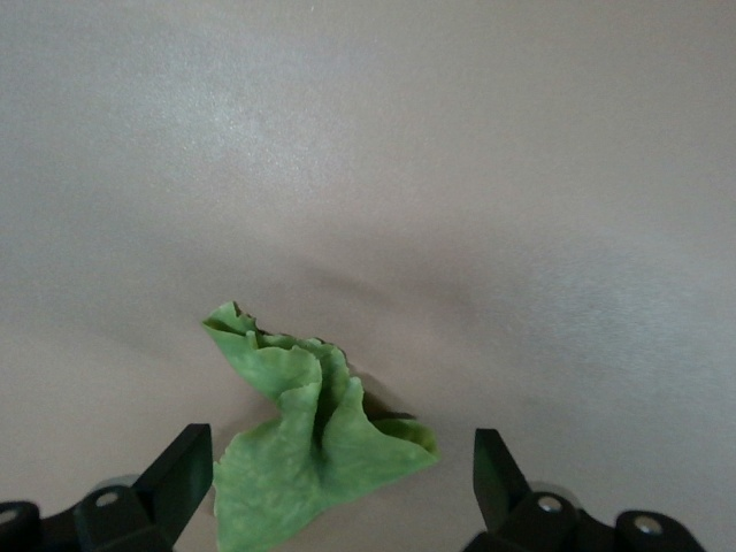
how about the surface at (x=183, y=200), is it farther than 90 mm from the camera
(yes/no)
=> yes
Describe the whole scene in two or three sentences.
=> A crumpled green piece that looks like a lettuce leaf lies on a plain, pale greyish surface. Two black gripper fingers reach in from the bottom corners, one on each side of it. The rest of the surface is empty, with soft patches of light and shadow.
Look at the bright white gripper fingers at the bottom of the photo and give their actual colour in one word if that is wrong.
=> Black
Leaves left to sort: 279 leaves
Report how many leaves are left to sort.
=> 279 leaves
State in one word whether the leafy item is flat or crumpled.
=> Crumpled
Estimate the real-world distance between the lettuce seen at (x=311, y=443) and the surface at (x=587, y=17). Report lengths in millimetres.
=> approx 218 mm
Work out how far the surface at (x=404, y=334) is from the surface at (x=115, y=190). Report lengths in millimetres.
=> Around 145 mm, point to point.
